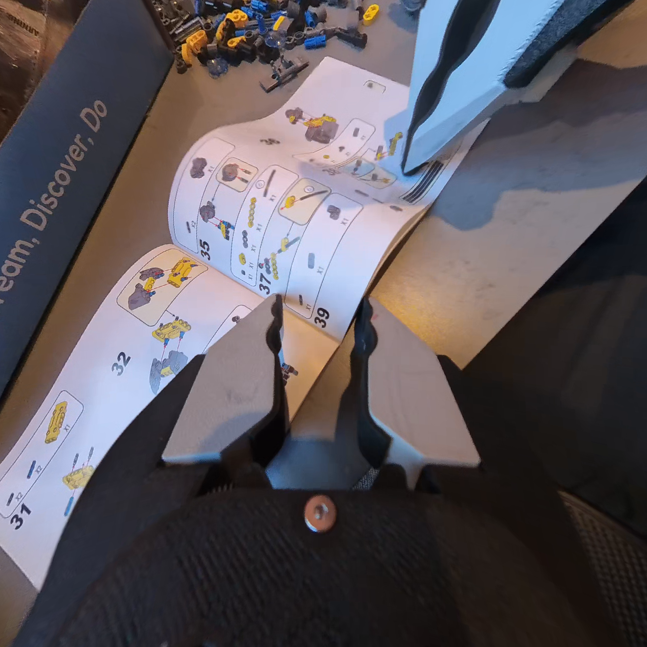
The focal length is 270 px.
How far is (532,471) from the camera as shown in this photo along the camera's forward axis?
0.060 m

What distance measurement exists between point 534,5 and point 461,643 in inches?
6.60

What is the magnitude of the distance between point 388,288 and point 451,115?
8.5 centimetres

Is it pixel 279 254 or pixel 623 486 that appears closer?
pixel 279 254

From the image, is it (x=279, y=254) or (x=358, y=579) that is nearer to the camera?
(x=358, y=579)

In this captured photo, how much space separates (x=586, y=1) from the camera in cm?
8.1

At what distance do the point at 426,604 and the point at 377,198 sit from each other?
16.0 centimetres

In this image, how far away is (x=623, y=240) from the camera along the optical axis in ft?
0.809

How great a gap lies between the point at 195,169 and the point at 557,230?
20.4cm

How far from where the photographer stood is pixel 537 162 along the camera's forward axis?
0.162 meters

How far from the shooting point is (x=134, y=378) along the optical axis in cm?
14.5

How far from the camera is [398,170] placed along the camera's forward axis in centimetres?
17.0

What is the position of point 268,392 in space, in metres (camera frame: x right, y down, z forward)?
(-0.016, 0.020, 0.079)

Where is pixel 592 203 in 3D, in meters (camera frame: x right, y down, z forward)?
(0.151, -0.067, 0.152)

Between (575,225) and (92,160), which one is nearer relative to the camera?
(575,225)

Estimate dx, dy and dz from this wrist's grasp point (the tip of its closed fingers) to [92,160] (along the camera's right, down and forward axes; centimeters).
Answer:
(-15.0, -9.1, 2.5)

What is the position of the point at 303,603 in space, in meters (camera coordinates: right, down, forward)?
(-0.003, 0.041, 0.040)

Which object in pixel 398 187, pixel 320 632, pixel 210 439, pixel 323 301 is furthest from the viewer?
pixel 398 187

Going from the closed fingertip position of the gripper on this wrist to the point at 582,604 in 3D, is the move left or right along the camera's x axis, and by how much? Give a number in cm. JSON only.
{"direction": "right", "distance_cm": 4.1}

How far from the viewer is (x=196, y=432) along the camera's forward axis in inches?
2.67

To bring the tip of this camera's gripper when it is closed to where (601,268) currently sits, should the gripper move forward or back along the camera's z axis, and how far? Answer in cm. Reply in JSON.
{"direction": "forward", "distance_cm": 8.9}

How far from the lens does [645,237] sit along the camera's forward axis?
24.3 centimetres

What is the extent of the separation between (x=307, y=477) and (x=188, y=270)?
5.19 inches

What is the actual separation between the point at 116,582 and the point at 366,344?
0.286 ft

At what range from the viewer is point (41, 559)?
0.139m

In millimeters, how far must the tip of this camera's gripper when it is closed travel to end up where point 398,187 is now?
83

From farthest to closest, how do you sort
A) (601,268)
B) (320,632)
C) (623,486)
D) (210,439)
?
1. (601,268)
2. (623,486)
3. (210,439)
4. (320,632)
